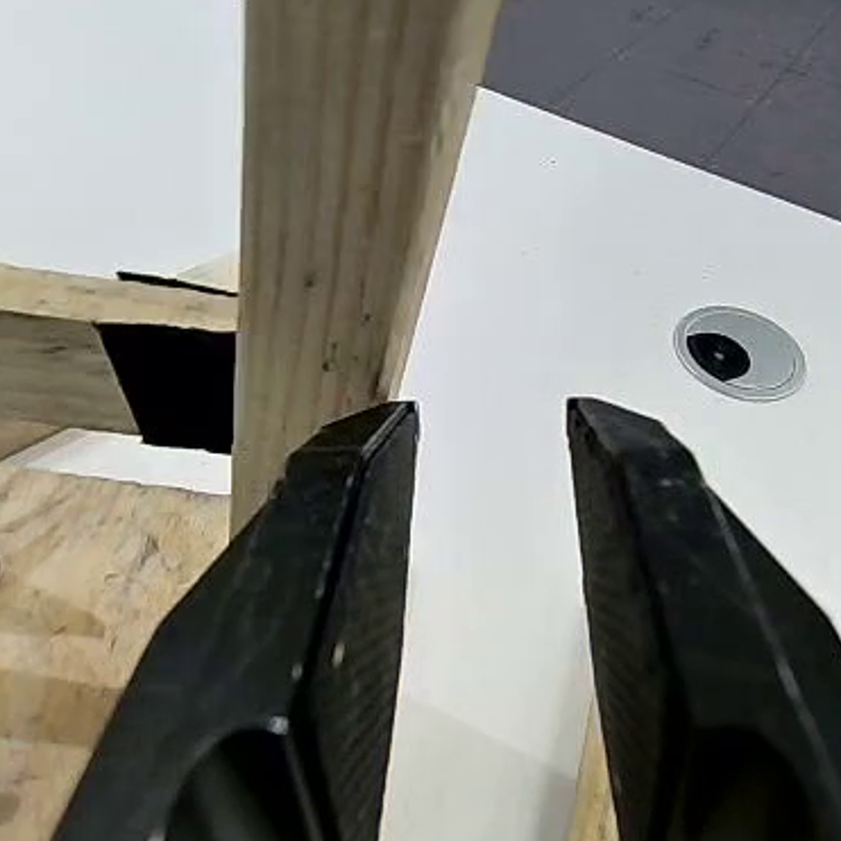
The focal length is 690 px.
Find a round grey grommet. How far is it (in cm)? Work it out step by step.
Pixel: (735, 354)
Endpoints: (676, 353), (803, 353)
Apparent span = 803 - 676 = 127 px
Real span ~ 5.9 cm
Depth = focal length * real span / apparent span = 690 * 5.9 / 127 = 32.1 cm
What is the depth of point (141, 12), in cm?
48.9
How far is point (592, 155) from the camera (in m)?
0.408
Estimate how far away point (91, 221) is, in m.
0.335
